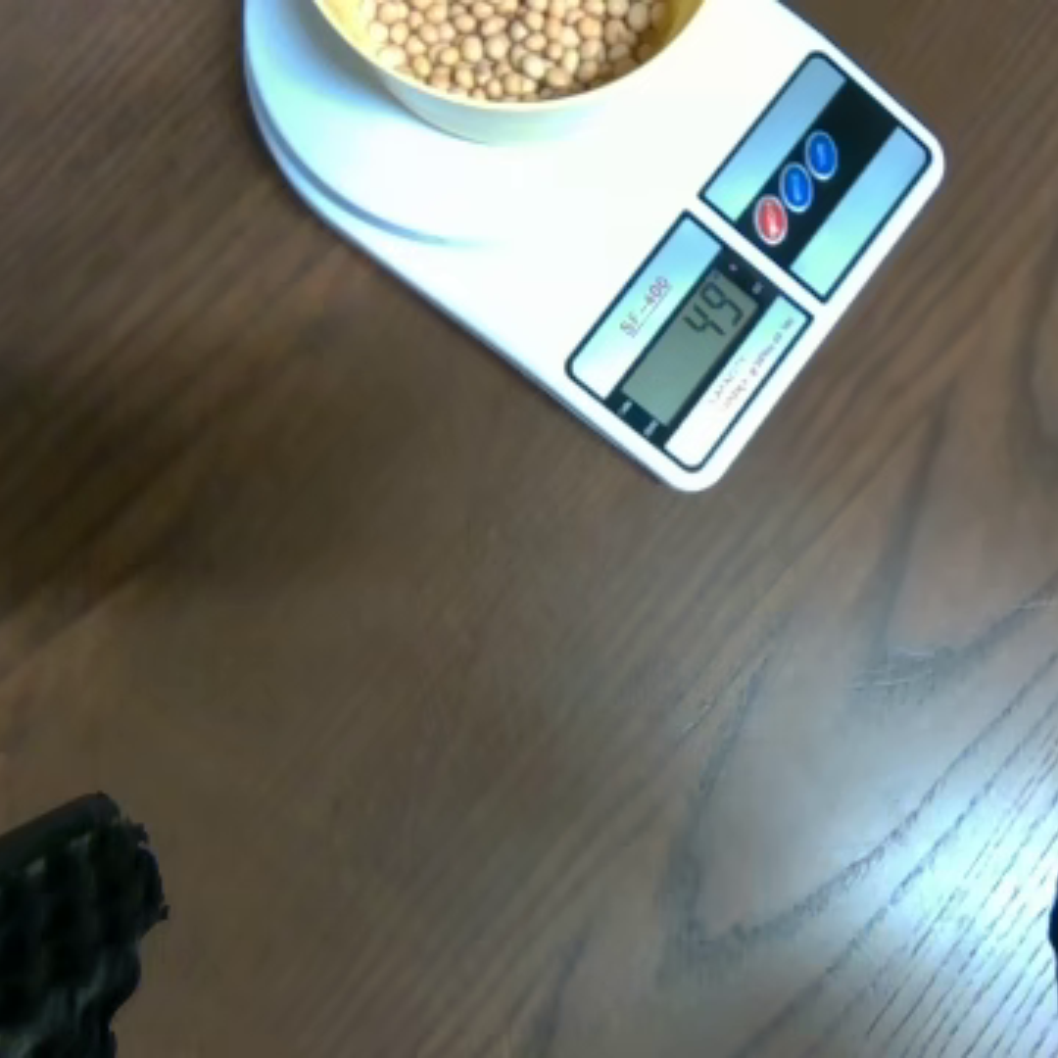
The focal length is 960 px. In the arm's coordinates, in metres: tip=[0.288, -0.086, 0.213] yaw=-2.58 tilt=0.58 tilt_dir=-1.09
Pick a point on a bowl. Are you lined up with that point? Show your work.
Bowl: at (477, 119)
Spot straight below the gripper: (573, 715)
Offset right in the picture ≈ -0.031 m
Offset up in the picture ≈ 0.165 m
Picture right, in the arm's axes = (cos(yaw), sin(yaw)) = (cos(-2.58), sin(-2.58)) = (-0.846, -0.533)
Picture up, in the arm's axes = (-sin(yaw), cos(yaw)) = (0.533, -0.846)
Move = offset right × picture right + offset up × picture up = -0.031 × (-0.846, -0.533) + 0.165 × (0.533, -0.846) = (0.114, -0.123) m
Target = tip + move = (0.288, -0.086) + (0.114, -0.123) = (0.402, -0.209) m
Distance to move = √(0.114² + (-0.123)²) = 0.168 m
Lined up (within 0.02 m)? 0.168 ≥ 0.02, so no
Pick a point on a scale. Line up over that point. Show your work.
Scale: at (653, 248)
Spot straight below the gripper: (573, 715)
Offset right in the picture ≈ 0.022 m
Offset up in the picture ≈ 0.150 m
Picture right, in the arm's axes = (cos(yaw), sin(yaw)) = (cos(-2.58), sin(-2.58)) = (-0.846, -0.533)
Picture up, in the arm's axes = (-sin(yaw), cos(yaw)) = (0.533, -0.846)
Move = offset right × picture right + offset up × picture up = 0.022 × (-0.846, -0.533) + 0.150 × (0.533, -0.846) = (0.061, -0.139) m
Target = tip + move = (0.288, -0.086) + (0.061, -0.139) = (0.349, -0.225) m
Distance to move = √(0.061² + (-0.139)²) = 0.152 m
Lined up before moving (within 0.02 m)? 0.152 ≥ 0.02, so no
